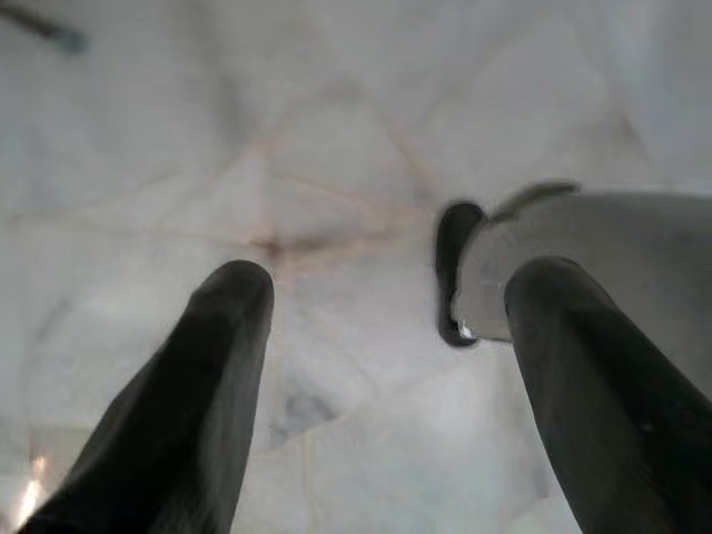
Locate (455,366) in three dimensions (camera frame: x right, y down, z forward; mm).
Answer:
(129, 128, 589)

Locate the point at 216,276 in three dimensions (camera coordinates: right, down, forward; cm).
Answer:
(-2.9, 0.1, 9.2)

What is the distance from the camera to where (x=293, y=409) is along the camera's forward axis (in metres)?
0.607

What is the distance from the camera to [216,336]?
0.227 feet

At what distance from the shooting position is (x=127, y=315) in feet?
1.993

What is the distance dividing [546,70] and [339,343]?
1.418 feet

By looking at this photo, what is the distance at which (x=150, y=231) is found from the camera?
59.2 centimetres

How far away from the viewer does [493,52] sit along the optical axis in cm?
54.5

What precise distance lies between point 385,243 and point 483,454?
31.9 centimetres

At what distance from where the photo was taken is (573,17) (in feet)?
1.772

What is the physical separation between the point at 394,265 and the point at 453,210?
10.1 centimetres

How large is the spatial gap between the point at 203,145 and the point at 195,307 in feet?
1.807

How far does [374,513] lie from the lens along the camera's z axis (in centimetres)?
62.1

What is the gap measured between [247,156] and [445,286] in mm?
305

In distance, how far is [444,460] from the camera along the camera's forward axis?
60.8 centimetres

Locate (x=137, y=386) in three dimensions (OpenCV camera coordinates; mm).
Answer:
(-31, 16, 62)

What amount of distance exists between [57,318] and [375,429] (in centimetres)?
46.4

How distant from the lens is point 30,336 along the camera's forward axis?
2.013ft
